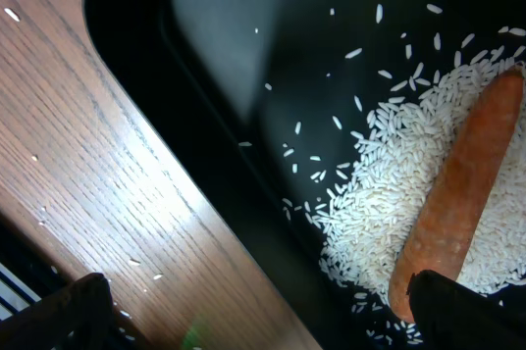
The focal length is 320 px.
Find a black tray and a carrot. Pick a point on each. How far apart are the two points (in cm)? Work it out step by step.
Black tray: pixel (190, 60), depth ≈ 14.7 cm
Carrot: pixel (442, 234), depth ≈ 14.6 cm
Offset in the image plane ≈ 14.1 cm
Depth offset = 14.7 - 14.6 = 0.1 cm
Total distance = √(offset in the image plane² + depth offset²) = √(14.1² + 0.1²) = 14.1 cm
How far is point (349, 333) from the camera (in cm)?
20.3
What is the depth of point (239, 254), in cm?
19.7
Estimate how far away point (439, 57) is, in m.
0.134
